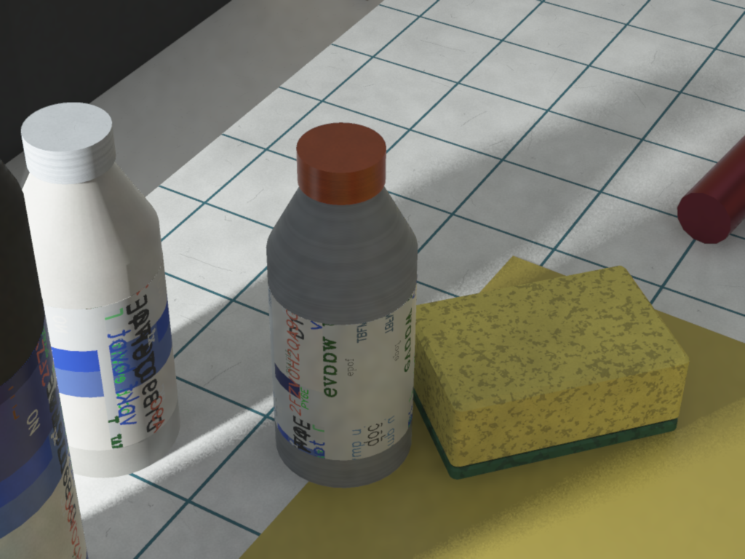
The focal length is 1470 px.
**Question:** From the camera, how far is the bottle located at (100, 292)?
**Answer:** ~502 millimeters

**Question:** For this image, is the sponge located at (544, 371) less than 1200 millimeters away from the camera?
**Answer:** Yes

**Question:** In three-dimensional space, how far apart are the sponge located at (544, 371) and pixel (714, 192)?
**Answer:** ~161 millimeters

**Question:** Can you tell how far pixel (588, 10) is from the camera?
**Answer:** ~843 millimeters

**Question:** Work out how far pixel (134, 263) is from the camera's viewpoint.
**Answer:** ~504 millimeters

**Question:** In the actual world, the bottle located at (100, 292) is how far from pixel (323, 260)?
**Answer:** ~78 millimeters

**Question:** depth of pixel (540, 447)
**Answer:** ~559 millimeters

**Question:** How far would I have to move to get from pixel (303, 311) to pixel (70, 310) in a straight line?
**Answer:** ~81 millimeters

